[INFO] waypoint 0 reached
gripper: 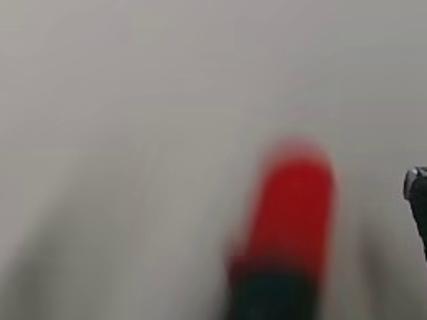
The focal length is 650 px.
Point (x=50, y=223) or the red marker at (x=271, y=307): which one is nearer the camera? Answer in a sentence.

The red marker at (x=271, y=307) is closer.

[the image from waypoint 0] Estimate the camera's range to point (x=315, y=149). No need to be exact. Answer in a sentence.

It's about 16 cm away.

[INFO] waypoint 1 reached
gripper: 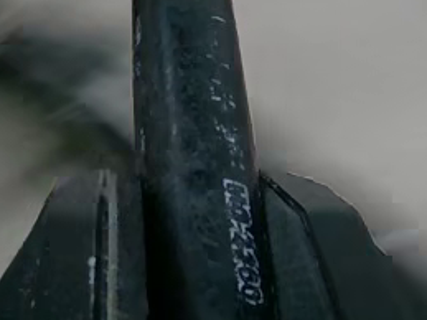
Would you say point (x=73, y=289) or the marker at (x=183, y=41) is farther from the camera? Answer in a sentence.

My answer is the marker at (x=183, y=41).

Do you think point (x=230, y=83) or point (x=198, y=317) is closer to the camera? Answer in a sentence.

Point (x=198, y=317) is nearer.

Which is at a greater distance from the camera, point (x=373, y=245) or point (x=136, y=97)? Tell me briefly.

Point (x=136, y=97).

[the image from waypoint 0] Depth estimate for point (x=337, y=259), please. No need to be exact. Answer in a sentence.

That's 13 cm.

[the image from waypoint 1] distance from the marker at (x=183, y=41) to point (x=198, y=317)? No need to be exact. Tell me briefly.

About 4 cm apart.

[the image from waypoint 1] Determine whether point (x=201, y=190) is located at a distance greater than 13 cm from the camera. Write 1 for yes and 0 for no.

0

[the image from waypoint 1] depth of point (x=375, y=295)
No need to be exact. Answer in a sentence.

I'd estimate 7 cm.

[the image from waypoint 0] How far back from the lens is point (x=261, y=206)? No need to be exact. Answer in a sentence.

That's 13 cm.

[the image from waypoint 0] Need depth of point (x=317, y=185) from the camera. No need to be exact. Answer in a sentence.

It's about 13 cm away.

